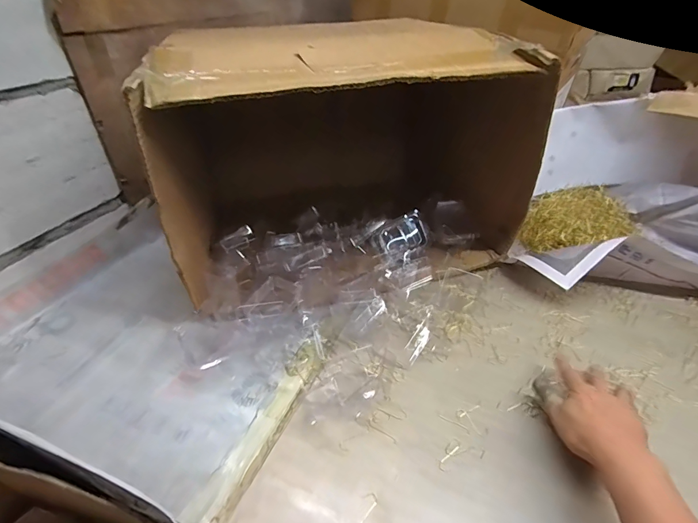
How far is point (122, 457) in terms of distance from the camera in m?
0.42

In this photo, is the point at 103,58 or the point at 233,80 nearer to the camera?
the point at 233,80

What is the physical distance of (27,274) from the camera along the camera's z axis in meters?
0.63

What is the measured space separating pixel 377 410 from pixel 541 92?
504mm

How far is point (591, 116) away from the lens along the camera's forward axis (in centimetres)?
81.2

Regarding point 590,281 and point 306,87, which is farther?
point 590,281

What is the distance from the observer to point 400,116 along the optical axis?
0.90m

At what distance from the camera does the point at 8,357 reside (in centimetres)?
55.1

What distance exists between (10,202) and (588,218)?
1001mm

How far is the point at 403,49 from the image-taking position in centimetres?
57.1

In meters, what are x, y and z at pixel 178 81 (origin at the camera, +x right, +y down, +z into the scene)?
(-0.205, -0.216, 0.451)

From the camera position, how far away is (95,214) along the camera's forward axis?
0.71 m

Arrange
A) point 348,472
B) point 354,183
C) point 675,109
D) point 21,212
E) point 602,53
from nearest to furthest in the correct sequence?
point 348,472 → point 21,212 → point 675,109 → point 354,183 → point 602,53

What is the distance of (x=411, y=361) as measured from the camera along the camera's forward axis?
534 millimetres

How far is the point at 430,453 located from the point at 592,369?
0.853ft

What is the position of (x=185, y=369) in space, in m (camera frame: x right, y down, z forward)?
(-0.235, 0.154, 0.539)

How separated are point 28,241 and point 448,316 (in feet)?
2.29

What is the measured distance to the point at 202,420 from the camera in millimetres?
468

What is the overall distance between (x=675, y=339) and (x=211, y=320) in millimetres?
698

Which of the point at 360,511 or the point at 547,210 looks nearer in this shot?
the point at 360,511

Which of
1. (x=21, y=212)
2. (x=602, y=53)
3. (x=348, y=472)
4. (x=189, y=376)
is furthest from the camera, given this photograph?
(x=602, y=53)

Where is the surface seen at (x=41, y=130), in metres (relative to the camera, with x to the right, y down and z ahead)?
(-0.490, -0.209, 0.600)

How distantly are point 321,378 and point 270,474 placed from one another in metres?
0.14
